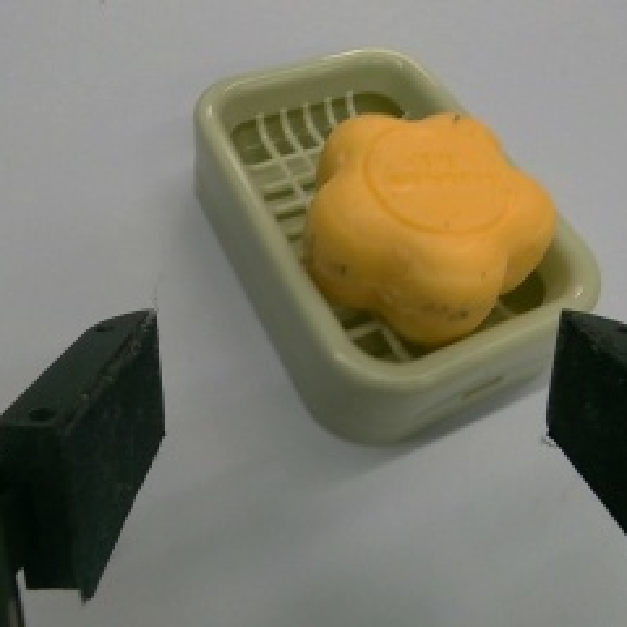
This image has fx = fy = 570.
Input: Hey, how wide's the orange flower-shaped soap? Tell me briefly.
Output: About 6 centimeters, judging by the image.
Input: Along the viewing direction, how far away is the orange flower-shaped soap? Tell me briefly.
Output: Close to 13 centimeters.
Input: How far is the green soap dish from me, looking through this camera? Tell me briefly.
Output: Roughly 13 centimeters.
